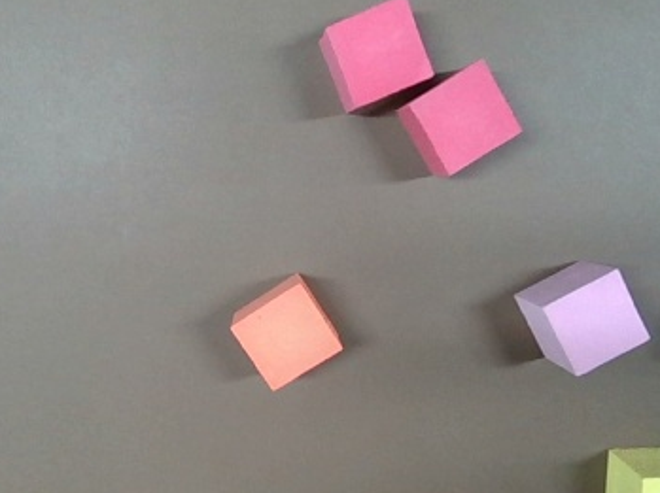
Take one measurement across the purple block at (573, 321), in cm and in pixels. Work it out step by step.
Actual size ≈ 7.2 cm
Edges: (537, 339), (628, 294)
Size in the image = sqrt((628 - 537)^2 + (339 - 294)^2) = 102 px
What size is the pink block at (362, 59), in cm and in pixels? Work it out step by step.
Actual size ≈ 6.5 cm
Edges: (331, 72), (418, 36)
Size in the image = sqrt((418 - 331)^2 + (72 - 36)^2) = 94 px
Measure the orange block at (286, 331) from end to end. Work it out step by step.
Actual size ≈ 6.3 cm
Edges: (249, 355), (321, 310)
Size in the image = sqrt((321 - 249)^2 + (355 - 310)^2) = 85 px
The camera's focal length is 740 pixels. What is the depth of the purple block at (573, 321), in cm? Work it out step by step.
Depth = focal length * actual size / size in the image = 740 * 7.2 / 102 = 52.2 cm
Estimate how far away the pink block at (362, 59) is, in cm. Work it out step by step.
Depth = focal length * actual size / size in the image = 740 * 6.5 / 94 = 51.2 cm
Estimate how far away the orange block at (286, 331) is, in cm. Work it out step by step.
Depth = focal length * actual size / size in the image = 740 * 6.3 / 85 = 54.8 cm
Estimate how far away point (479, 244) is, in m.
0.590
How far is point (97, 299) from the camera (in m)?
0.605
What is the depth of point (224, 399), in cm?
61.6
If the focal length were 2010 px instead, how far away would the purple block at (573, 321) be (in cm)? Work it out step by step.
Depth = focal length * actual size / size in the image = 2010 * 7.2 / 102 = 141.9 cm
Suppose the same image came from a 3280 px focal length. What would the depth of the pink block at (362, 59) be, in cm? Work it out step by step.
Depth = focal length * actual size / size in the image = 3280 * 6.5 / 94 = 226.8 cm
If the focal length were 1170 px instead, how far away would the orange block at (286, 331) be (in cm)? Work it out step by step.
Depth = focal length * actual size / size in the image = 1170 * 6.3 / 85 = 86.7 cm
